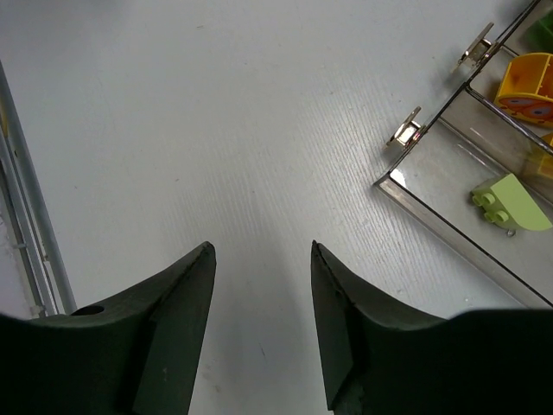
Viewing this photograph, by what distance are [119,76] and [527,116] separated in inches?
14.07

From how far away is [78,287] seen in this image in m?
0.320

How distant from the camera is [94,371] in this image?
0.184 feet

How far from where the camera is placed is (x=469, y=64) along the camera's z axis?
25.8 centimetres

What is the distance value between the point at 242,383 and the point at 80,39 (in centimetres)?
36.2

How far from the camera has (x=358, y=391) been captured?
0.238 feet

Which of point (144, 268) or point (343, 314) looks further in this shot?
point (144, 268)

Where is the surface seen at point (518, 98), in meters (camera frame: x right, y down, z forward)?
(0.176, -0.083, 0.243)

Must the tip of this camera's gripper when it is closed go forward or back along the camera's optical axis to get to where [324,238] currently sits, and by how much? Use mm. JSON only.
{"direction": "forward", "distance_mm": 144}

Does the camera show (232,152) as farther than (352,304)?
Yes

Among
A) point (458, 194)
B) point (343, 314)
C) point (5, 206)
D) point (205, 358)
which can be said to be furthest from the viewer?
point (5, 206)

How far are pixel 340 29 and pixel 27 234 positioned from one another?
35.6 cm

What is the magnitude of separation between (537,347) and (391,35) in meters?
0.319

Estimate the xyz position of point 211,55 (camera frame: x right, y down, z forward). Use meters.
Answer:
(-0.061, -0.145, 0.312)

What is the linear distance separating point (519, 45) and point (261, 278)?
0.286 metres

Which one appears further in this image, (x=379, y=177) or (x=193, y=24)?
(x=193, y=24)

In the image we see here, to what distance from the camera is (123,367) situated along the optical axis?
0.061 meters

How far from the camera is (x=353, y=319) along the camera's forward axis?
7.3 centimetres

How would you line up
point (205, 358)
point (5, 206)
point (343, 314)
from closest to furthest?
point (343, 314), point (205, 358), point (5, 206)

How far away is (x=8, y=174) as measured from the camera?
0.335 m

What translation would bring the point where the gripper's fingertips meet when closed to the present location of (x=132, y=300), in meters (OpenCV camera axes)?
(-0.030, 0.005, -0.065)

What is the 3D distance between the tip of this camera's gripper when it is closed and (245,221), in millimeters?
155

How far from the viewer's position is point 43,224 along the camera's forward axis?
0.328 metres

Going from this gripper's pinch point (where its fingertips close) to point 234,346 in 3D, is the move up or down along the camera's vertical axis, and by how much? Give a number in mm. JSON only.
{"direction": "down", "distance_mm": 102}

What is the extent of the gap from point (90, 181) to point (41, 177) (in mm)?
53

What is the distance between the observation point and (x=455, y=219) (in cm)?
28.0

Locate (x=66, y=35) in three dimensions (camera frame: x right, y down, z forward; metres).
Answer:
(-0.209, -0.176, 0.332)
